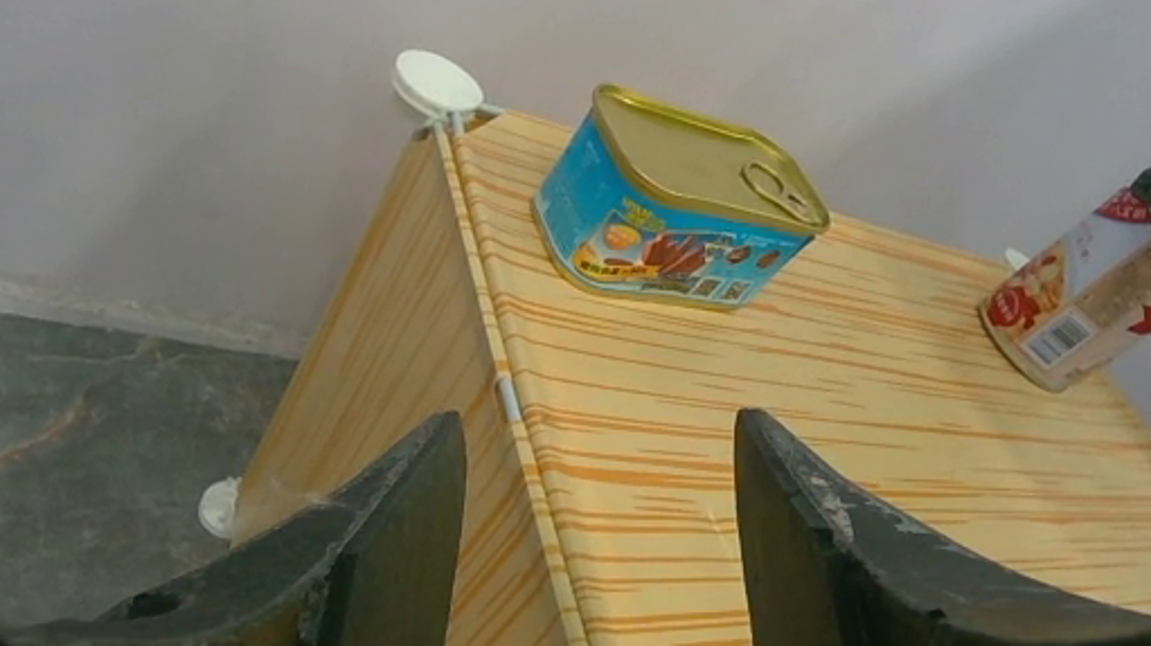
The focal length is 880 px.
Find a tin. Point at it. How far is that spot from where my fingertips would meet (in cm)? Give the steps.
Where the fingertips would meet: at (596, 429), depth: about 14.9 cm
Tin: at (674, 205), depth: about 27.9 cm
Forward = object depth - fingertip depth = 27.9 - 14.9 = 13.0 cm
Right of the fingertips: about 2.3 cm
Down from the fingertips: about -5.4 cm
Distance = sqrt(forward^2 + right^2 + down^2) = sqrt(13.0^2 + 2.3^2 + (-5.4)^2) = 14.3 cm
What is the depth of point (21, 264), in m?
0.51
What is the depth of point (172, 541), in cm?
48.3
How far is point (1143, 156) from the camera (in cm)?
77.4
